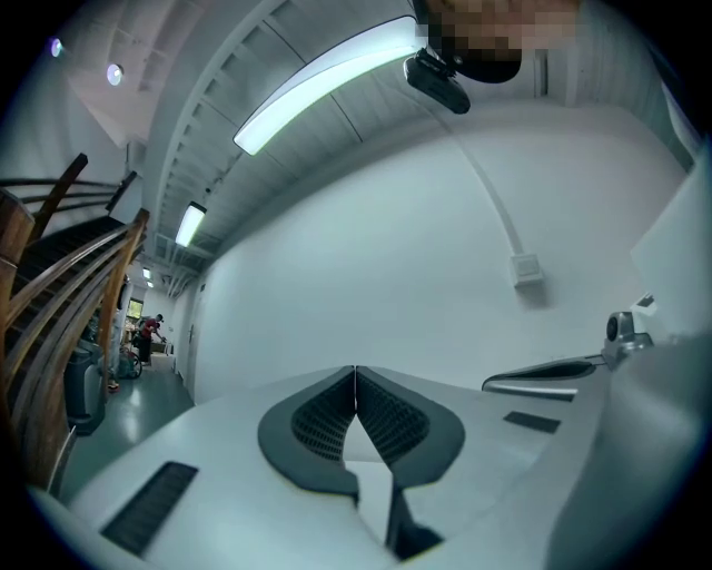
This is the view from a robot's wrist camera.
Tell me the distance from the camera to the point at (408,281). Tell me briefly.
Roughly 61.0 cm.
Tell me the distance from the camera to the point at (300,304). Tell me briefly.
Roughly 87.3 cm.
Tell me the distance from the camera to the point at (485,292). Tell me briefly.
Roughly 45.8 cm.
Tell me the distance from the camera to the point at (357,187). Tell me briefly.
Roughly 95.5 cm.
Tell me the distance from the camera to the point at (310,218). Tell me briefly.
Roughly 110.7 cm.
